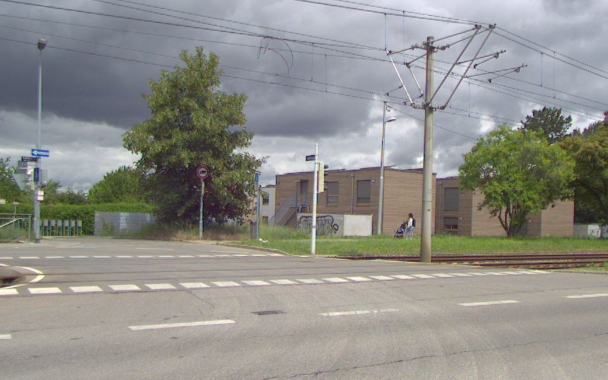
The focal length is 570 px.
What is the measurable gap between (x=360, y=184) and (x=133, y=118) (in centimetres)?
2512

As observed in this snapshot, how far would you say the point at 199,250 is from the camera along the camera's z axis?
18.7 m

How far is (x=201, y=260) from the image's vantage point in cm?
1488

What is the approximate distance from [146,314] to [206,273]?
385cm

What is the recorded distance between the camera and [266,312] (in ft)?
28.2

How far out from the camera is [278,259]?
52.7 ft

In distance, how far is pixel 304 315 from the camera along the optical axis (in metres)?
8.32

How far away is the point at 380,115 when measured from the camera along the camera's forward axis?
37871 millimetres

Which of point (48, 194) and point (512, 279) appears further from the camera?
point (48, 194)

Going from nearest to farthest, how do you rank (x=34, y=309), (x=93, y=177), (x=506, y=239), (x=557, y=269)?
(x=34, y=309)
(x=557, y=269)
(x=506, y=239)
(x=93, y=177)

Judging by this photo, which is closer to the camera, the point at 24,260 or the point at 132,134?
the point at 24,260

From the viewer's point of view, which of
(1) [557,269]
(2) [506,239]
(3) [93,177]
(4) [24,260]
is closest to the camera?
(4) [24,260]

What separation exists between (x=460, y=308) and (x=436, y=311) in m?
0.70

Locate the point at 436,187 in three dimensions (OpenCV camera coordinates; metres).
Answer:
(13.47, -0.17, 60.16)

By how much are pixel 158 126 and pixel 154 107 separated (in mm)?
1147

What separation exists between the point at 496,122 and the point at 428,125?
18234mm

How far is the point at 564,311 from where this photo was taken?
9566mm

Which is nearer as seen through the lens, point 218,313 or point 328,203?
point 218,313

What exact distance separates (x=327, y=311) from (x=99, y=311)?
3.37m

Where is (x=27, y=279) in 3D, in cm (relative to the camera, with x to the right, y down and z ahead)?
(-496, 154, 997)

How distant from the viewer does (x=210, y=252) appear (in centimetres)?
1807

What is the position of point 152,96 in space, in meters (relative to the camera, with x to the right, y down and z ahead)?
(-7.86, -4.64, 29.40)

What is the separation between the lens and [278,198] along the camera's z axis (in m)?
61.2
